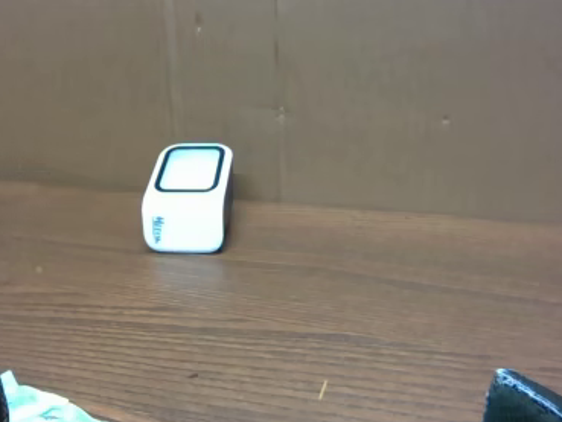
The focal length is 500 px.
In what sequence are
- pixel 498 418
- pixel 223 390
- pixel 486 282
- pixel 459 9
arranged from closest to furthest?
pixel 498 418, pixel 223 390, pixel 486 282, pixel 459 9

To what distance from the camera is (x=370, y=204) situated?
25.27 inches

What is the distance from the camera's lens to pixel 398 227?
58.8 centimetres

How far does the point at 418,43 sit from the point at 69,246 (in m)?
0.456

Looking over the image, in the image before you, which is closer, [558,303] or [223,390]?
[223,390]

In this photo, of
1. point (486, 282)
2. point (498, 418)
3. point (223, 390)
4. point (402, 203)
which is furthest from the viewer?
point (402, 203)

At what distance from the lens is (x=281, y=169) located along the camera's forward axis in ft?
2.143

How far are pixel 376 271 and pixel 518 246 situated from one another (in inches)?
6.44

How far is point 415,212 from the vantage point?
0.630m

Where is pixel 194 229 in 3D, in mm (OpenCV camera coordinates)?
(-93, 20, 523)

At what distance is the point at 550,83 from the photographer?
54.0cm

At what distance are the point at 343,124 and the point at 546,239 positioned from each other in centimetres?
25.7

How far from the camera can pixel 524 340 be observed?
40.1cm

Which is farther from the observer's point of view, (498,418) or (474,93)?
(474,93)

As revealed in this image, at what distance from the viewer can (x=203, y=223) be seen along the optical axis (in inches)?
20.50

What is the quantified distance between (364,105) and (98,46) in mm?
364

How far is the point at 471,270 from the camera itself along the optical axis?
499 millimetres

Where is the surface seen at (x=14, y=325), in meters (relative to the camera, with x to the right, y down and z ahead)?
(-0.236, 0.101, 0.418)

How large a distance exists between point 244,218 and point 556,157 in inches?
14.14

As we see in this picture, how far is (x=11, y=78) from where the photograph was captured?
71.5cm

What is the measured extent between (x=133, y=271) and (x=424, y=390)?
0.988ft

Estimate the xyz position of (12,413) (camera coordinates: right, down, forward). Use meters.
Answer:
(-0.167, 0.127, 0.294)

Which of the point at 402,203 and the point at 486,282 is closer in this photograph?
the point at 486,282
